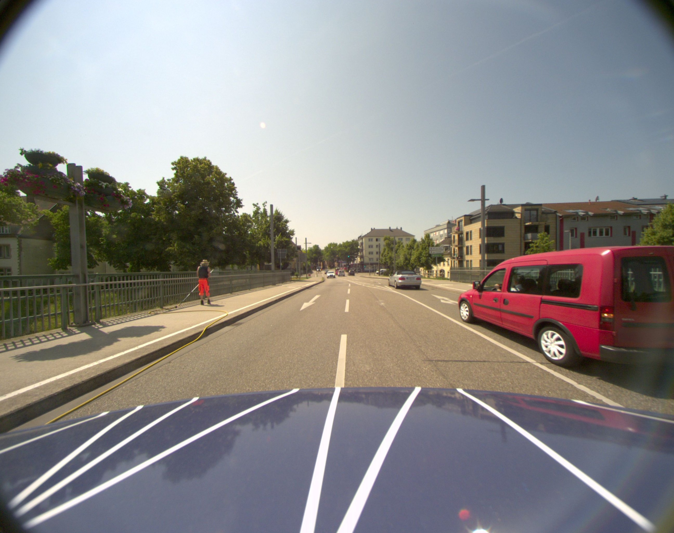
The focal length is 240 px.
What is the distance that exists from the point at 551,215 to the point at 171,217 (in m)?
53.7

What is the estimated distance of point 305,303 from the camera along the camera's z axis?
1144 centimetres

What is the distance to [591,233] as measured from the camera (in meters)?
37.4

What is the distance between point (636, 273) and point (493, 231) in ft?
139

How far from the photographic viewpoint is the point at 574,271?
3.35 m

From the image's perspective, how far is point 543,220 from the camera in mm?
37558

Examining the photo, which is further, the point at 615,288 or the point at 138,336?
the point at 138,336

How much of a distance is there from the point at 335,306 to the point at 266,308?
2836mm

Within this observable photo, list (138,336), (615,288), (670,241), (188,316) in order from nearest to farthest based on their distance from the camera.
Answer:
(615,288)
(138,336)
(188,316)
(670,241)

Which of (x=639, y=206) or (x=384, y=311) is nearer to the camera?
(x=384, y=311)

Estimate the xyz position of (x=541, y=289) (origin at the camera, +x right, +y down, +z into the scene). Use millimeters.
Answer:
(3453, 350, 4026)

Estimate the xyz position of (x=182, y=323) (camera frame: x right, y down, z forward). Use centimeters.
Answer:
(-455, 159, 691)

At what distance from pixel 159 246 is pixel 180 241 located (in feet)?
16.6

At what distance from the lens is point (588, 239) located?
3712 cm

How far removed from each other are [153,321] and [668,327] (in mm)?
10118

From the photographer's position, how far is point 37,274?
38779 mm

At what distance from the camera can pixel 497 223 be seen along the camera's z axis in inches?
1494

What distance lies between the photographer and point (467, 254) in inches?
1766

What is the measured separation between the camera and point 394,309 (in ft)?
29.8

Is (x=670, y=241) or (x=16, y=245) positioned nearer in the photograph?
(x=670, y=241)

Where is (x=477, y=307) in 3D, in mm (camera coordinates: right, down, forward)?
(3354, 916, 5724)

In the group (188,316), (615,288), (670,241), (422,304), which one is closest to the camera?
(615,288)

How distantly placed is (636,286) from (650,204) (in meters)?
61.6
